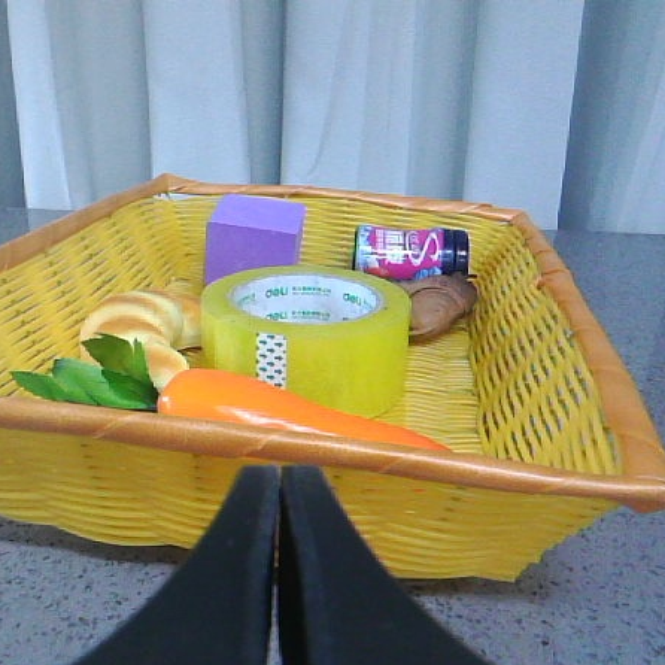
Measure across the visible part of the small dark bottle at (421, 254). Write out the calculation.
True span ≈ 7.7 cm
Edges: (355, 251), (468, 257)
Apparent span = √((468 - 355)² + (257 - 251)²) = 113 px
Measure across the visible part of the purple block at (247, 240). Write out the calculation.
True span ≈ 6.3 cm
Edges: (205, 238), (302, 244)
Apparent span = √((302 - 205)² + (244 - 238)²) = 97 px
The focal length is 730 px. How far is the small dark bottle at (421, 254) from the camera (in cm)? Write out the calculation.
Distance from the camera = focal length · true span / apparent span = 730 · 7.7 / 113 = 49.7 cm
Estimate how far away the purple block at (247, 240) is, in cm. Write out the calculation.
Distance from the camera = focal length · true span / apparent span = 730 · 6.3 / 97 = 47.4 cm
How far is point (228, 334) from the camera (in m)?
0.349
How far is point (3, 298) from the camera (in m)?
0.360
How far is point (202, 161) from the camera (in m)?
0.736
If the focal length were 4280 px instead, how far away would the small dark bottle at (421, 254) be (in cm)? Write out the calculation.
Distance from the camera = focal length · true span / apparent span = 4280 · 7.7 / 113 = 291.6 cm
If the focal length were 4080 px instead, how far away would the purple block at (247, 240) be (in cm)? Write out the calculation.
Distance from the camera = focal length · true span / apparent span = 4080 · 6.3 / 97 = 265.0 cm
